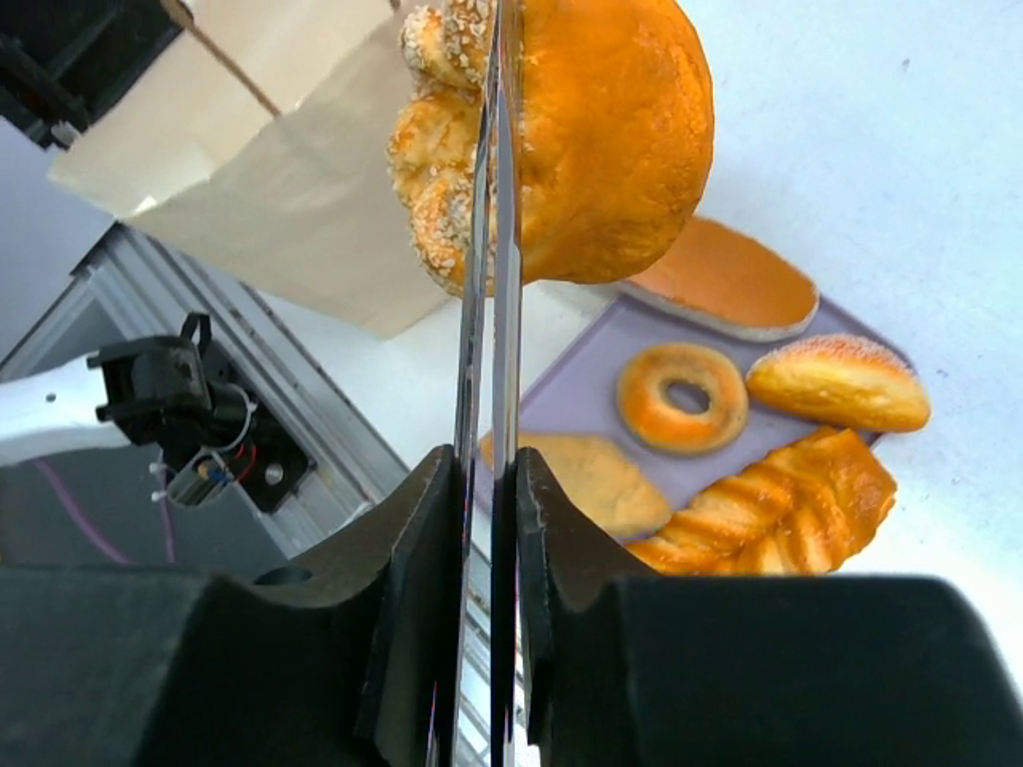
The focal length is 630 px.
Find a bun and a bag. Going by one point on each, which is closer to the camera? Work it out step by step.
Bun: at (839, 379), depth: about 41.0 cm
Bag: at (282, 200), depth: about 36.2 cm
Compare the depths: 36.2 < 41.0
Closer to the camera: bag
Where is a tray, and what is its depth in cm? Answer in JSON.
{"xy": [569, 400], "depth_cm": 52.1}
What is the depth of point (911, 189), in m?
0.482
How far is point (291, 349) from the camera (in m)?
0.631
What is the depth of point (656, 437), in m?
0.461
